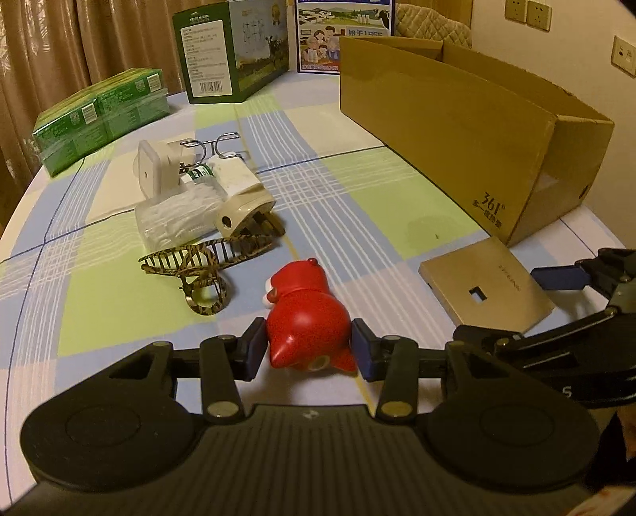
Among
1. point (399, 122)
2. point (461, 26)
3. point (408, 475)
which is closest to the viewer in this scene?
point (408, 475)

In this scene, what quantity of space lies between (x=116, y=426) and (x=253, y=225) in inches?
7.69

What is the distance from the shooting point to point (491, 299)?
183 mm

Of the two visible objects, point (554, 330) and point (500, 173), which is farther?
point (500, 173)

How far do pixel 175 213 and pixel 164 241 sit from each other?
0.087ft

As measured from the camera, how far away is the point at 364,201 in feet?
0.910

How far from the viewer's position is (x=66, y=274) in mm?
222

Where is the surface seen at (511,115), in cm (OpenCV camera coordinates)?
(14.9, -10.2, 16.6)

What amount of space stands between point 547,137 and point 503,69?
286 mm

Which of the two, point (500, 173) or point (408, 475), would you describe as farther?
point (500, 173)

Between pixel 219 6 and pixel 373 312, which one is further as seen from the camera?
pixel 219 6

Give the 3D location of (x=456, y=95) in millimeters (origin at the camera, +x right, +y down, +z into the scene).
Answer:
(126, -137, 210)

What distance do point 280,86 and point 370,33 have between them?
9.38 inches

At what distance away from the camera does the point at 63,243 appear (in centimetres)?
25.4

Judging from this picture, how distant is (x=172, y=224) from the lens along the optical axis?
233 millimetres

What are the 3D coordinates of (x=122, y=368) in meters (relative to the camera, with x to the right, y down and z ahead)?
(-0.057, 0.035, 0.072)

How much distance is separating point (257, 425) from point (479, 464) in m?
0.046

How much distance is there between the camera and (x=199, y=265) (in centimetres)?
22.3

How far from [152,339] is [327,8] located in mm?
688

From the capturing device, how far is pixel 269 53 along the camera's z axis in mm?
530

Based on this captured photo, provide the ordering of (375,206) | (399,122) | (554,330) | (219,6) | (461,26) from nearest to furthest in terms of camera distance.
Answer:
(554,330) → (375,206) → (399,122) → (219,6) → (461,26)

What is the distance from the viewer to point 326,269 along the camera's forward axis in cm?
22.1

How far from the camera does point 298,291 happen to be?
0.148 m
